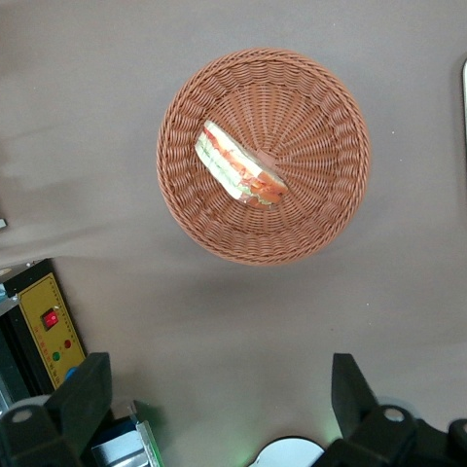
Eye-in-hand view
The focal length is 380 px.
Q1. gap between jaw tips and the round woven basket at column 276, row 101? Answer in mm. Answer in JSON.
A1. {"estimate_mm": 450}

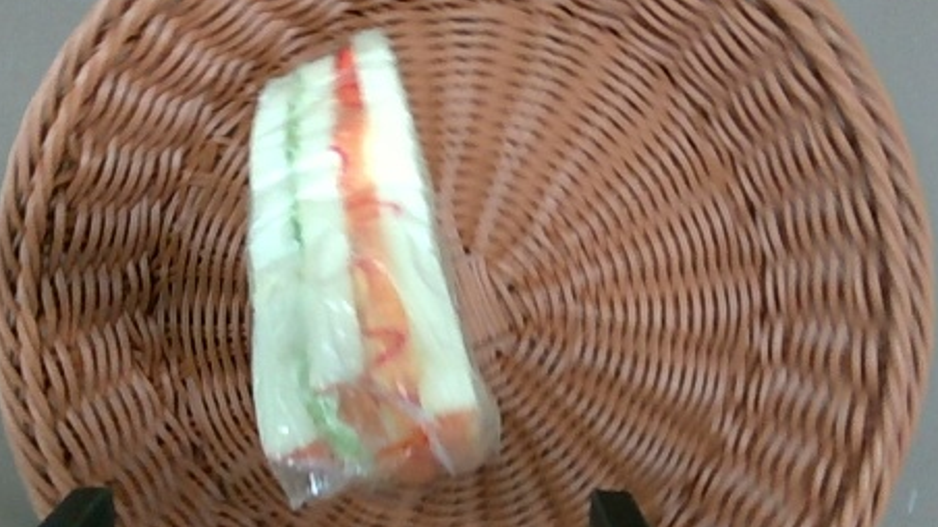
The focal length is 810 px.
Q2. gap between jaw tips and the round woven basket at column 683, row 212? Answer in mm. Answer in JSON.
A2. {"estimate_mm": 174}

